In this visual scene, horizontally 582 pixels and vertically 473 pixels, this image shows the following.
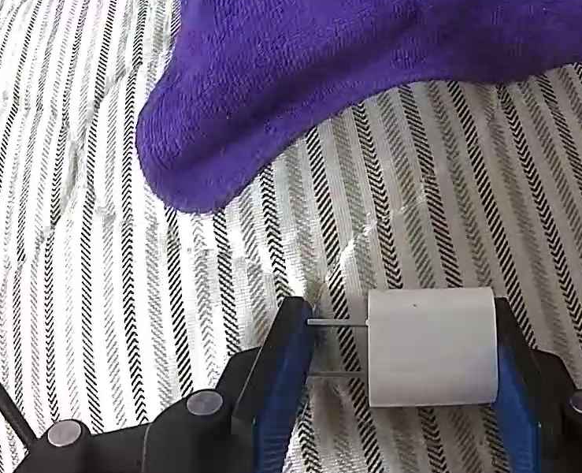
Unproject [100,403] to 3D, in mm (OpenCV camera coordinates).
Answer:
(-59, 50, 133)

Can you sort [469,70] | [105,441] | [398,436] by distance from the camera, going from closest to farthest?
1. [105,441]
2. [398,436]
3. [469,70]

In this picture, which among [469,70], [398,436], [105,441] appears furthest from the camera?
[469,70]

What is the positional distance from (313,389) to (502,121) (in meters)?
0.10

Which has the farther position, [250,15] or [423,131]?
[423,131]

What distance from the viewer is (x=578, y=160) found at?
0.421 ft

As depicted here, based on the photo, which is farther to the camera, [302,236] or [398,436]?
[302,236]

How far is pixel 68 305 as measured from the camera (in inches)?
5.71

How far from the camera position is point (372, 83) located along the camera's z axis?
142 mm

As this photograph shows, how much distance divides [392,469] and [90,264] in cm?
10.8

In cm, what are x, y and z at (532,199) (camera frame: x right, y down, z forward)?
(7.0, -1.0, 12.8)

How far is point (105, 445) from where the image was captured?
82 millimetres

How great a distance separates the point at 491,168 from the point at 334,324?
0.07 metres

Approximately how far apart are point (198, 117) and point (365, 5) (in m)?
0.06

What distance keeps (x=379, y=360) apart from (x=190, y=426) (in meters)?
0.04

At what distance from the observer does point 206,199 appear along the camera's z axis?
0.14 m

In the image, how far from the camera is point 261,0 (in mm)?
120

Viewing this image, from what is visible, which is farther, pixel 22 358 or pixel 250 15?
pixel 22 358

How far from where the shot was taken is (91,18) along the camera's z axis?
0.19m

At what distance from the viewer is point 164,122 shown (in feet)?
0.43

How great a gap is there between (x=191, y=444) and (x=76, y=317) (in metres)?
0.09

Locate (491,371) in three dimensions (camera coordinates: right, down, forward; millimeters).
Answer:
(41, 30, 95)

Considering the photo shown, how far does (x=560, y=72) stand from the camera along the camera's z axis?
137 millimetres
